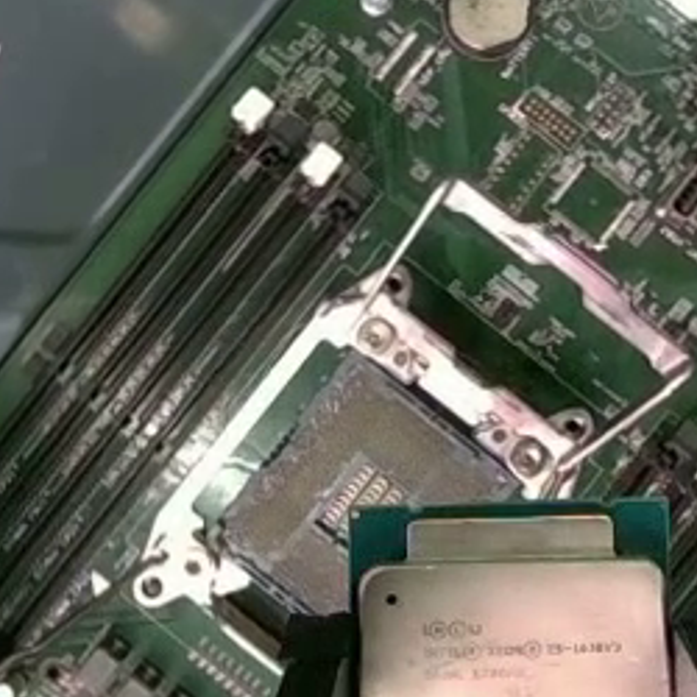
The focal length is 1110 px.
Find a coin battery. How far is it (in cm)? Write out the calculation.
Position in the image: (486, 9)
Endpoints: (447, 11), (528, 11)
Span in the image = 528 − 447 = 81 px
Physical span ≈ 1.9 cm
Depth = focal length × physical span ÷ span in the image = 1110 × 1.9 ÷ 81 = 26.0 cm
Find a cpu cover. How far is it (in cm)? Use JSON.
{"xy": [567, 274], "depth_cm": 26.8}
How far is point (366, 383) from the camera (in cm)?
26.5
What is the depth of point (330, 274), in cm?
26.8
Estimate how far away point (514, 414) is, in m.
0.257
